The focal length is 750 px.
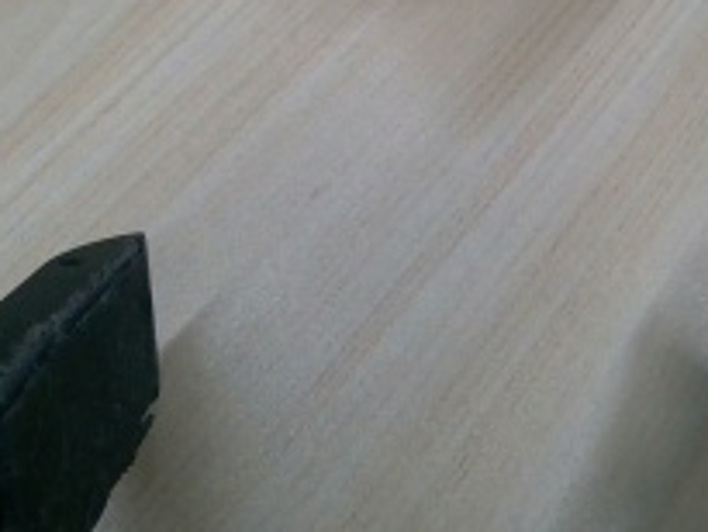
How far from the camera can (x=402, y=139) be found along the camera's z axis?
0.394 feet

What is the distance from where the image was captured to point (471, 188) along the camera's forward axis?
0.116 m

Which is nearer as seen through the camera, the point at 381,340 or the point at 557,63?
the point at 381,340

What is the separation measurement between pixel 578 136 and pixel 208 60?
0.064 metres

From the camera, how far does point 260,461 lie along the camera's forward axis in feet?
0.325

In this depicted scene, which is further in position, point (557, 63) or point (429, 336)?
point (557, 63)

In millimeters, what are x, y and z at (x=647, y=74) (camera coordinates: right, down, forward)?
(50, -33, 125)

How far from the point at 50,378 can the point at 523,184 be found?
76 mm

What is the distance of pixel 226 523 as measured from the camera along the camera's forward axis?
9.6cm

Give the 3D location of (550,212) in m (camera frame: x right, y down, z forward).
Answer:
(0.030, -0.008, 0.114)

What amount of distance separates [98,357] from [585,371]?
64mm

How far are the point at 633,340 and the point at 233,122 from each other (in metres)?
0.071

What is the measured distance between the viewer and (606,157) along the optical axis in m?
0.118

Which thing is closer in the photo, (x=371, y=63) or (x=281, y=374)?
(x=281, y=374)

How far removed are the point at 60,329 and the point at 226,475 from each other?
1.45 inches

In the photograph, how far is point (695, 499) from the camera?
9.5 cm

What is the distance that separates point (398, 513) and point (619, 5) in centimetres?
9.6

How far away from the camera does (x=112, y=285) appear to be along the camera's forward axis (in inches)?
3.12

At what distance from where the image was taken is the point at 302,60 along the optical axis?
5.03 inches

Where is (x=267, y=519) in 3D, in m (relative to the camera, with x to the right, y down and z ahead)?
(-0.011, 0.032, 0.096)

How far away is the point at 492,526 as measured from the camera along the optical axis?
0.311ft
